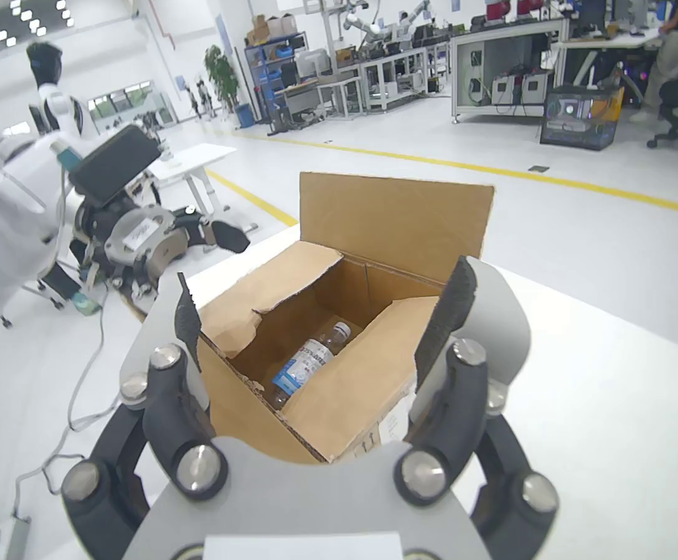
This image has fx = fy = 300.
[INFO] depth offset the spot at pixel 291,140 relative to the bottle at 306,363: 4.07 m
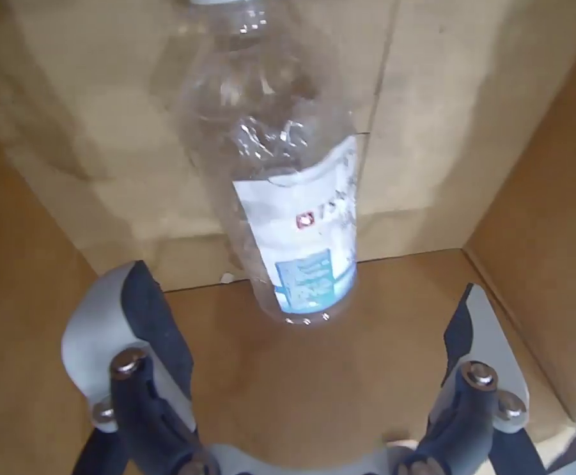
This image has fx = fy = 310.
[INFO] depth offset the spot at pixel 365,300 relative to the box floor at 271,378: 0.04 m
